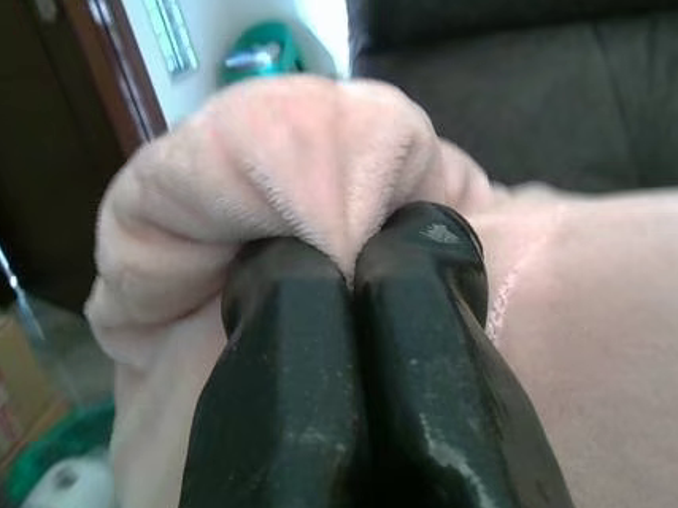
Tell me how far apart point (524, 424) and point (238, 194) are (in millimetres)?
50

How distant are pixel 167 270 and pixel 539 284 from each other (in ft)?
0.20

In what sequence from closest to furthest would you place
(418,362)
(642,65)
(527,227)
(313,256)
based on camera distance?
1. (418,362)
2. (313,256)
3. (527,227)
4. (642,65)

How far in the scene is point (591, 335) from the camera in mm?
105

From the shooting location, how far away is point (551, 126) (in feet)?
2.28

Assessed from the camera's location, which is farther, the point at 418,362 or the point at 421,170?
the point at 421,170

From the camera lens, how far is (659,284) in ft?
0.34

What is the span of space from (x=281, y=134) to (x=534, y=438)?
54 millimetres

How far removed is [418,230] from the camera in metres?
0.09

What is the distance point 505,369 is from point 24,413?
118.0cm

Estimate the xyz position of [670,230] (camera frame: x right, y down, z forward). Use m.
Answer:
(0.054, -0.004, 0.109)

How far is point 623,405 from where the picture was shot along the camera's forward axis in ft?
0.33

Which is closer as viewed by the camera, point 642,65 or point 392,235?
point 392,235

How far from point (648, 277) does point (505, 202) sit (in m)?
0.03

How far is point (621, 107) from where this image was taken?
67.4 centimetres

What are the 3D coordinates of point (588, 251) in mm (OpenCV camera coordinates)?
(41, -1, 110)

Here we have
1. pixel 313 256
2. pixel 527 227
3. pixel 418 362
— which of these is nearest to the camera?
pixel 418 362

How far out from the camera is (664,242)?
0.355ft

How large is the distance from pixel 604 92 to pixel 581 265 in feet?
2.10

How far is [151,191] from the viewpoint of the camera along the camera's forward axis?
98 millimetres

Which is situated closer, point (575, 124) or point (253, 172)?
point (253, 172)

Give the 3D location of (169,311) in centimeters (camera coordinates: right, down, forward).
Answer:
(-3.0, 1.0, 11.3)

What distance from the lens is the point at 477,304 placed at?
0.291 feet
